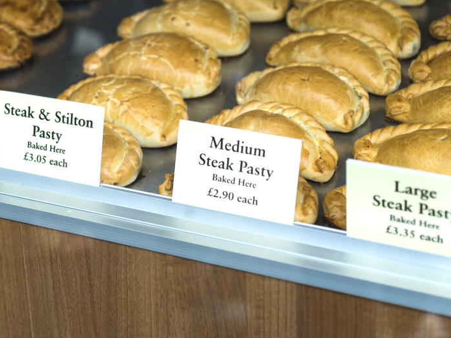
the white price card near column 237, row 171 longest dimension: 0.118 m
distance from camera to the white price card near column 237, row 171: 0.920 m
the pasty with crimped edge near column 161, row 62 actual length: 0.177 m
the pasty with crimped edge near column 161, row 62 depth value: 1.258 m
